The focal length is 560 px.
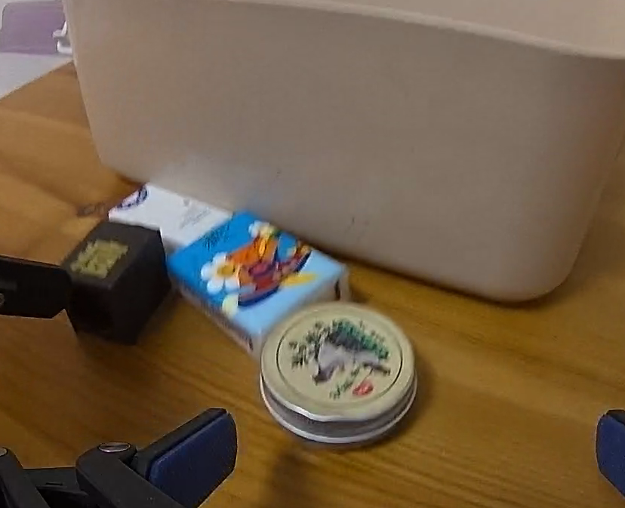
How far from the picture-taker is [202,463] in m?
0.115

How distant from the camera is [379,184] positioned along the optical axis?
8.41 inches

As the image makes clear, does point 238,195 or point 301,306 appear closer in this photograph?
point 301,306

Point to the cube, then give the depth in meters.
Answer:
[115,276], 0.210 meters

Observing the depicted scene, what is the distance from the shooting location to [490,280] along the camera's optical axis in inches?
8.63

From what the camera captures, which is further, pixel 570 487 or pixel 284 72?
pixel 284 72

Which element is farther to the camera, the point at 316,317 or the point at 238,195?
the point at 238,195

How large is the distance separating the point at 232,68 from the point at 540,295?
156 millimetres

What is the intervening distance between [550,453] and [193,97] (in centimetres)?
20.0

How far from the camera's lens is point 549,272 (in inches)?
8.46

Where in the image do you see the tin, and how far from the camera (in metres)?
(340, 370), 0.184 metres

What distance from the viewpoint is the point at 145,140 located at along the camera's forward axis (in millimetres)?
273

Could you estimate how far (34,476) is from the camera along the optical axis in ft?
0.281

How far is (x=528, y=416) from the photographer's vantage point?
18.9 cm

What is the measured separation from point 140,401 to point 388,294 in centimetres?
11.3

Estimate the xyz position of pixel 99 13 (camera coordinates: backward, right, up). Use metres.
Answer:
(-0.236, -0.104, 0.111)

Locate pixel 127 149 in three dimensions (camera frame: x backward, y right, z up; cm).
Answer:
(-29.0, -10.1, 5.6)

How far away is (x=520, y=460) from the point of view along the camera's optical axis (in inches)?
6.87

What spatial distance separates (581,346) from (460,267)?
62 mm
